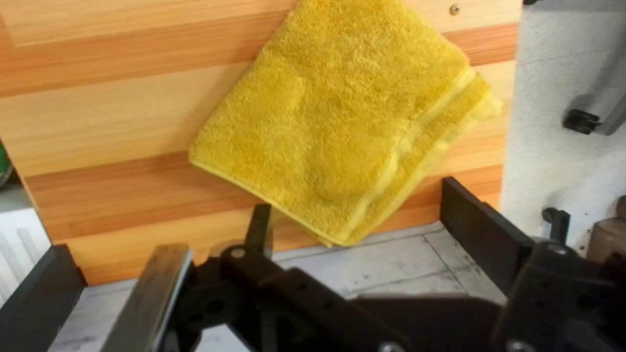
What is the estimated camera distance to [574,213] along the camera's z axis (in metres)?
1.08

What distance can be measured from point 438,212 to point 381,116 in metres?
0.12

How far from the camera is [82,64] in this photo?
0.25 meters

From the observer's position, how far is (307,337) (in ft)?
0.28

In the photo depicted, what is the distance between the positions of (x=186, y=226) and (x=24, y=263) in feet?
0.45

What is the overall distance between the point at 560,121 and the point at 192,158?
103.0 centimetres

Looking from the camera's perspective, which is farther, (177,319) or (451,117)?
(451,117)

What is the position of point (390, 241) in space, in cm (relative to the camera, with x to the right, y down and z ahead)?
(6.9, 5.8, 31.8)

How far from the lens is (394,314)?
0.280ft

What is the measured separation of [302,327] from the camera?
85mm

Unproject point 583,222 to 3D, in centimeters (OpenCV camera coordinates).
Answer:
(83.4, 14.3, 110.6)

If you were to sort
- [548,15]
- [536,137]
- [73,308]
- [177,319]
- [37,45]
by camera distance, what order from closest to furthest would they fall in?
[177,319]
[37,45]
[73,308]
[548,15]
[536,137]

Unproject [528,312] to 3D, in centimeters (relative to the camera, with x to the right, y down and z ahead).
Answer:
(4.8, 3.0, 8.0)

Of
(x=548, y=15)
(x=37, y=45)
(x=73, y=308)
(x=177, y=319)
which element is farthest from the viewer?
(x=548, y=15)

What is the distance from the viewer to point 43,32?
0.24m

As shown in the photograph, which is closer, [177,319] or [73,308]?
[177,319]

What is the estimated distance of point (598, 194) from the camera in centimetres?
106.9

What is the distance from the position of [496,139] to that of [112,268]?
0.35 m

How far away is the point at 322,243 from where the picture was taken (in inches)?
12.72

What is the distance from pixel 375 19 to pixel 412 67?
0.137 ft

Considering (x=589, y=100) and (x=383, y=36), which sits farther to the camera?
(x=589, y=100)

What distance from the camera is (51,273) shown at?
276 mm

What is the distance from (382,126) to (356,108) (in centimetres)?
2.6
